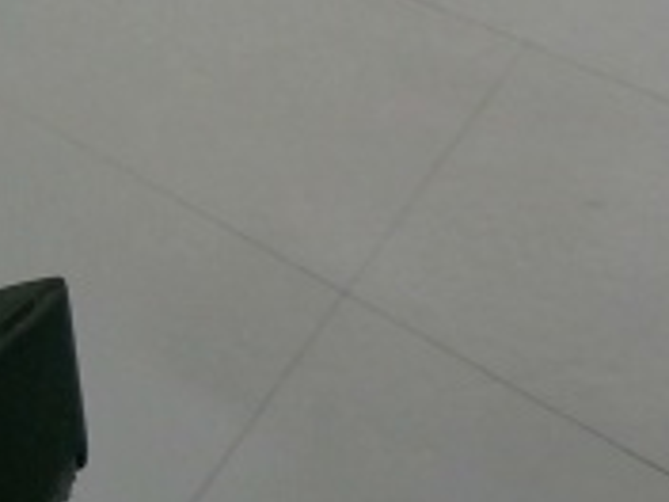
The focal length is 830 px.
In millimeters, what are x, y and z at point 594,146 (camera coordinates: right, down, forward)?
(70, -28, 217)

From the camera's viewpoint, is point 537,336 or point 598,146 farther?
point 598,146

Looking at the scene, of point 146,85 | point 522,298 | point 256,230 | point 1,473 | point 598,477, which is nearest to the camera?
point 1,473

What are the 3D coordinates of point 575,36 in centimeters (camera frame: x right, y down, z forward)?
(7.0, -6.2, 23.6)

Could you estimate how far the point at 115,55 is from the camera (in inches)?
10.15

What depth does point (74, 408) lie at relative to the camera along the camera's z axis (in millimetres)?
91

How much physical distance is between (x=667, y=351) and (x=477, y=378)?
4.5 cm

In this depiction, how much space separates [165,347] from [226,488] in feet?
0.130

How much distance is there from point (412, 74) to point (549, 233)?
0.064 m

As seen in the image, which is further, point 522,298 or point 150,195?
point 150,195

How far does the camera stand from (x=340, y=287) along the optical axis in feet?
0.686

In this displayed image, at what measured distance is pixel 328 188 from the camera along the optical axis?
223 millimetres

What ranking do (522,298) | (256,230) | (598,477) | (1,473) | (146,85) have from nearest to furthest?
(1,473), (598,477), (522,298), (256,230), (146,85)

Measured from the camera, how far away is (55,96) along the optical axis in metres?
0.254

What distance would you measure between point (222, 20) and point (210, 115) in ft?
0.119

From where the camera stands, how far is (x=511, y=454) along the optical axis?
0.182 metres

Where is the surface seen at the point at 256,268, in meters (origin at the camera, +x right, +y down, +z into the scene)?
(-0.019, 0.004, 0.215)

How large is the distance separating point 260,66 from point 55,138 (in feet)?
0.204

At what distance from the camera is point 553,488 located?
177 mm

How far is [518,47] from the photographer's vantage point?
23.7cm

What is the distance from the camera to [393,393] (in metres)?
0.194

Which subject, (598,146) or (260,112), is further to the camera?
(260,112)

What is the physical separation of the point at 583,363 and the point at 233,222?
0.319 feet
